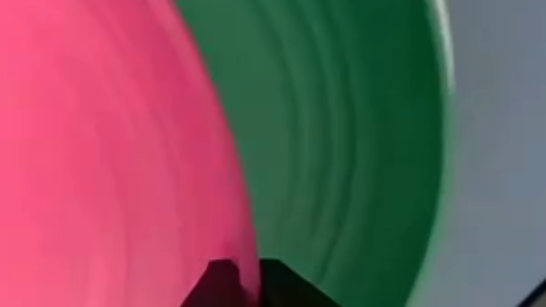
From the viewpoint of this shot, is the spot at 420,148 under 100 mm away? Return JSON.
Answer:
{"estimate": false}
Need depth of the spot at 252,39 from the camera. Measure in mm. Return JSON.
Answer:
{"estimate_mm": 183}
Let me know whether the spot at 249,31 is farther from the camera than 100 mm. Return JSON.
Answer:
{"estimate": true}
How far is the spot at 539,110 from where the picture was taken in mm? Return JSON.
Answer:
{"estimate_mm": 221}
